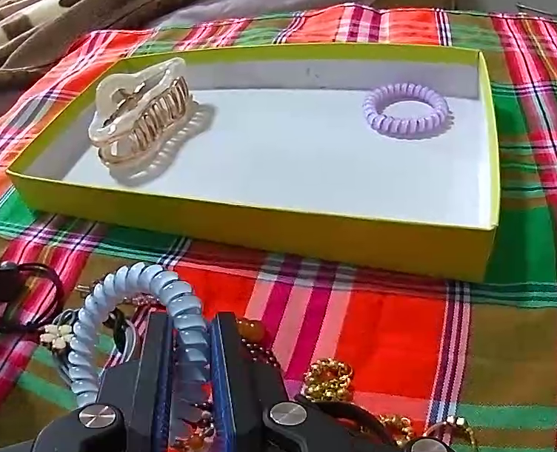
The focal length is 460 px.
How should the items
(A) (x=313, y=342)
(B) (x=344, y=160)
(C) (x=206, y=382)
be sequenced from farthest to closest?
(B) (x=344, y=160) → (A) (x=313, y=342) → (C) (x=206, y=382)

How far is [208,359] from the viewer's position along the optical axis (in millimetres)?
112

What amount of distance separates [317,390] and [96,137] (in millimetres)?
194

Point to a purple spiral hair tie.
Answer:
[407, 110]

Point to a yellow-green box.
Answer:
(264, 226)

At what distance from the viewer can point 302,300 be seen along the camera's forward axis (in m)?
0.19

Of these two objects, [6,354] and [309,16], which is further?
[309,16]

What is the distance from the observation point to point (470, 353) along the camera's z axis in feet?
0.54

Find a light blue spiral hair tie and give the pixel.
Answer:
(116, 301)

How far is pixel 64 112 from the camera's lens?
0.30 metres

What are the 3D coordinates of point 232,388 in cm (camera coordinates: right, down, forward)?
(-0.8, 3.1, 8.3)

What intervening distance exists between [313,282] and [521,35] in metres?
0.29

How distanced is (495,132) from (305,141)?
0.369ft

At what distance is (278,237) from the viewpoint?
0.20 m

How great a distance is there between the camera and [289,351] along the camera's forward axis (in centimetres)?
17.9

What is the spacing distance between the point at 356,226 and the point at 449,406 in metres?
0.08

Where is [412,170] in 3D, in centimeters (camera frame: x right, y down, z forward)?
(7.2, -2.8, 23.4)

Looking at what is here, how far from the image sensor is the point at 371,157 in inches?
9.75

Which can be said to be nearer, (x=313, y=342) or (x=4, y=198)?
(x=313, y=342)

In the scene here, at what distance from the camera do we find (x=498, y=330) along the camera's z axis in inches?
6.55
